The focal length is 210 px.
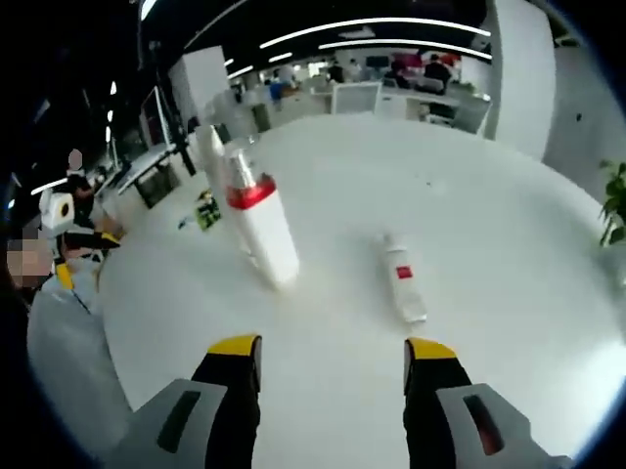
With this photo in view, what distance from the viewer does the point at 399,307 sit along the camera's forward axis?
6.93 inches

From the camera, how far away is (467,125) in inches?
51.23

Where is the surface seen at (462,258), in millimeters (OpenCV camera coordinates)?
(176, 18, 228)

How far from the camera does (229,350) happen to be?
0.084 meters

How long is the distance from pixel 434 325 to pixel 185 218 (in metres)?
0.496

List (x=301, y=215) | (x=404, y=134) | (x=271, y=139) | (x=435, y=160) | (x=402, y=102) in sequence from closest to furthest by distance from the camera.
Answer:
(x=301, y=215) → (x=435, y=160) → (x=404, y=134) → (x=271, y=139) → (x=402, y=102)

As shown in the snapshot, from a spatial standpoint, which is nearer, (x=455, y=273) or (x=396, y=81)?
(x=455, y=273)

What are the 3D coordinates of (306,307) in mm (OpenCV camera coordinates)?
(-21, 67, 214)

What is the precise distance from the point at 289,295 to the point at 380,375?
0.426ft

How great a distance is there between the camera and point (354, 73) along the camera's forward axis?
2.892 meters

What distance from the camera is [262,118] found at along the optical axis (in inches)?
115.01

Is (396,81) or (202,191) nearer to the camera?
(202,191)

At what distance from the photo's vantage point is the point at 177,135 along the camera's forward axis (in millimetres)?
547

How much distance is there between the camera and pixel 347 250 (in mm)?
263

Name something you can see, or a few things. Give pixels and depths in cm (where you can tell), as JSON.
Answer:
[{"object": "taller white tube-shaped bottle", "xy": [211, 156], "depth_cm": 14.6}, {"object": "round white table", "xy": [509, 225]}, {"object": "red band", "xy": [404, 272]}]

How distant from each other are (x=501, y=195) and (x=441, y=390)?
444 millimetres

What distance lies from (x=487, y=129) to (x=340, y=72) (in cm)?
290.0

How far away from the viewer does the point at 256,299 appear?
22.7 centimetres
